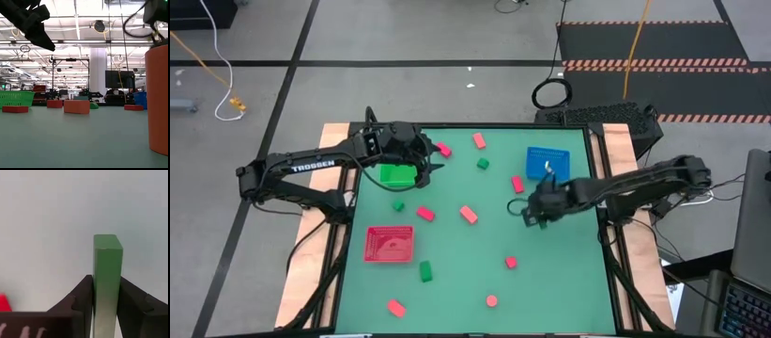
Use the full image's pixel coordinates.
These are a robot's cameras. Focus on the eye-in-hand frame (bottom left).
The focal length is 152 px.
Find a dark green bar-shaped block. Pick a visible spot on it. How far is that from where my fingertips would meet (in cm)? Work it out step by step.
Where the fingertips would meet: pixel (102, 280), depth ≈ 10.9 cm
Dark green bar-shaped block: pixel (107, 267), depth ≈ 7.9 cm
Forward = object depth - fingertip depth = 7.9 - 10.9 = -3.0 cm
Right of the fingertips ≈ 0.0 cm
Down from the fingertips ≈ -1.2 cm
Distance = √(forward² + right² + down²) = √((-3.0)² + 0.0² + (-1.2)²) = 3.2 cm
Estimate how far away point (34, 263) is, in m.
0.161
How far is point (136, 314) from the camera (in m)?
0.065
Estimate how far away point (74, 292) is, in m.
0.076
